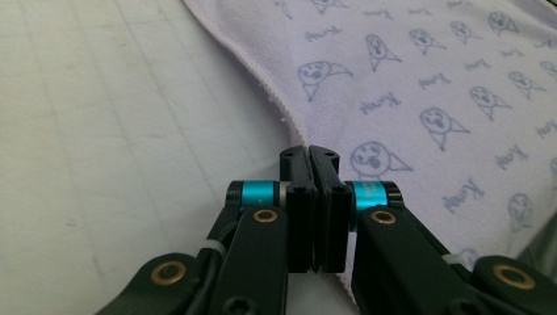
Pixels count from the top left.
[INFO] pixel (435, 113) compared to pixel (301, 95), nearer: Pixel (301, 95).
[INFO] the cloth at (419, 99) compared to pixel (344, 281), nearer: Pixel (344, 281).
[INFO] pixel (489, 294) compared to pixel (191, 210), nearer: Pixel (489, 294).
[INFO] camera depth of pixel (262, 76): 12.8 centimetres.
